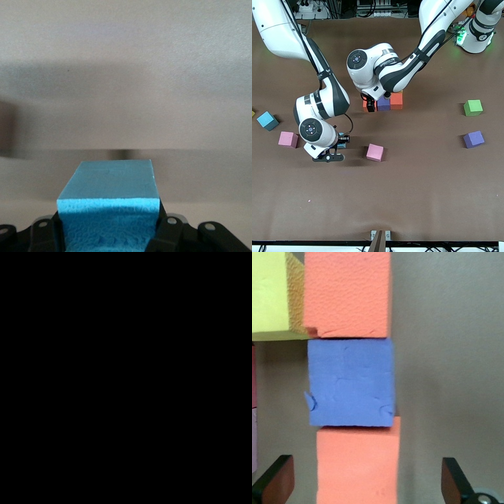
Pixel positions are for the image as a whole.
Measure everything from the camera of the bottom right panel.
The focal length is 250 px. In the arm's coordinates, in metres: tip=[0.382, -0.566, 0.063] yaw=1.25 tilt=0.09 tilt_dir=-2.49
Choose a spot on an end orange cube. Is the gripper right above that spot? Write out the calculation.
End orange cube: at (358, 476)
Spot straight below the gripper: (370, 463)
Error right in the image ≈ -0.009 m
Error up in the image ≈ -0.009 m
Image right, in the arm's axes = (cos(yaw), sin(yaw)) = (cos(1.25), sin(1.25)) = (0.315, 0.949)
Image up, in the arm's axes = (-sin(yaw), cos(yaw)) = (-0.949, 0.315)
Move = error right × image right + error up × image up = -0.009 × (0.315, 0.949) + (-0.009) × (-0.949, 0.315) = (0.006, -0.011) m
New position = tip + move = (0.382, -0.566) + (0.006, -0.011) = (0.388, -0.577) m
Length of the move = √(0.006² + (-0.011)²) = 0.013 m
Lined up (within 0.02 m)? 0.013 < 0.02, so yes
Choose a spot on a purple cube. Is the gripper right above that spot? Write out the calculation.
Purple cube: at (350, 382)
Spot straight below the gripper: (370, 463)
Error right in the image ≈ -0.014 m
Error up in the image ≈ 0.058 m
Image right, in the arm's axes = (cos(yaw), sin(yaw)) = (cos(1.25), sin(1.25)) = (0.315, 0.949)
Image up, in the arm's axes = (-sin(yaw), cos(yaw)) = (-0.949, 0.315)
Move = error right × image right + error up × image up = -0.014 × (0.315, 0.949) + 0.058 × (-0.949, 0.315) = (-0.059, 0.005) m
New position = tip + move = (0.382, -0.566) + (-0.059, 0.005) = (0.323, -0.561) m
Length of the move = √((-0.059)² + 0.005²) = 0.059 m
Lined up (within 0.02 m)? 0.059 ≥ 0.02, so no
